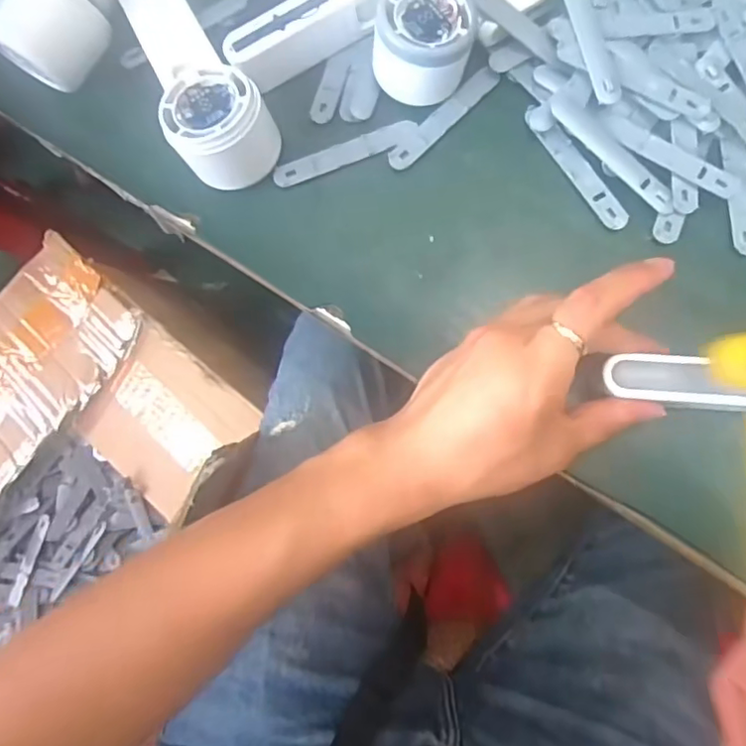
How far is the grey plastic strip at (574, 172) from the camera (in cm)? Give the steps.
Edge pixels: (546, 129), (622, 229)
True size ~ 7.7 cm
Size in pixels = sqrt((622 - 546)**2 + (229 - 129)**2) = 126 px
Focal length ~ 600 px
Depth = focal length * true size / size in pixels = 600 * 7.7 / 126 = 36.7 cm
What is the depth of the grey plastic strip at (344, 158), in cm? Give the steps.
Edge pixels: (273, 180), (417, 128)
True size ~ 9.7 cm
Size in pixels = sqrt((417 - 273)**2 + (180 - 128)**2) = 153 px
Depth = focal length * true size / size in pixels = 600 * 9.7 / 153 = 38.0 cm
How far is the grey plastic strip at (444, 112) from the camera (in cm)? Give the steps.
Edge pixels: (391, 167), (494, 72)
True size ~ 8.9 cm
Size in pixels = sqrt((494 - 391)**2 + (167 - 72)**2) = 140 px
Depth = focal length * true size / size in pixels = 600 * 8.9 / 140 = 38.1 cm
